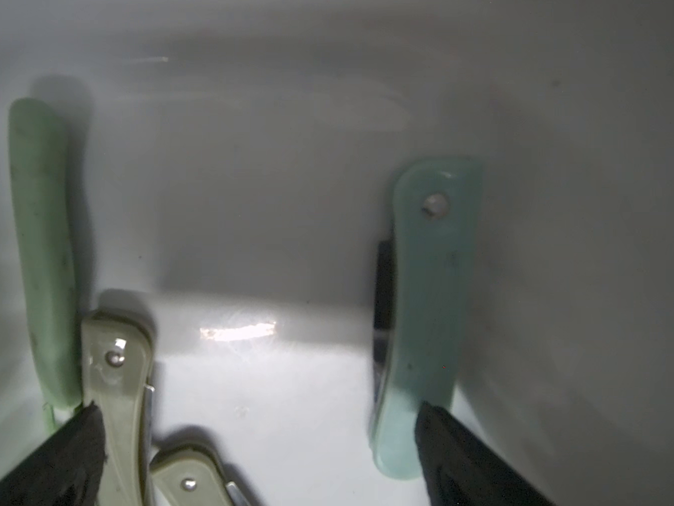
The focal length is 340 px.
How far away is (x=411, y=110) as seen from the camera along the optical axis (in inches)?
3.63

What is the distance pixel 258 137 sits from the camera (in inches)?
3.46

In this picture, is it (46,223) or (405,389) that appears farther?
(405,389)

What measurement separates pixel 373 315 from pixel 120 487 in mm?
104

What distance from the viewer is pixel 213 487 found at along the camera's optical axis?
0.385 feet

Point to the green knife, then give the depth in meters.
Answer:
(41, 251), 0.080 meters

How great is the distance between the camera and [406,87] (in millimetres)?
90

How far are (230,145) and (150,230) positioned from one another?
0.113ft

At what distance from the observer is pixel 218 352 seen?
0.109m

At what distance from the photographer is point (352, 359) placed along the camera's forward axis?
0.116m

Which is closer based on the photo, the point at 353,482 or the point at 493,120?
the point at 493,120

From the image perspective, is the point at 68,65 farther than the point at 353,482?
No

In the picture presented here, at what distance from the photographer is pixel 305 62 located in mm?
84

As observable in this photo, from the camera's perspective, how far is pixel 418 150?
9.6cm

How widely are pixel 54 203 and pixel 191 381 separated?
0.225 feet

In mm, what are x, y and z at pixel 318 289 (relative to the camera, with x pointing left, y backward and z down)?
(7, -107, 10)

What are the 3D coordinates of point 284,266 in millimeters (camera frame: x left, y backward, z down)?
(17, -102, 4)
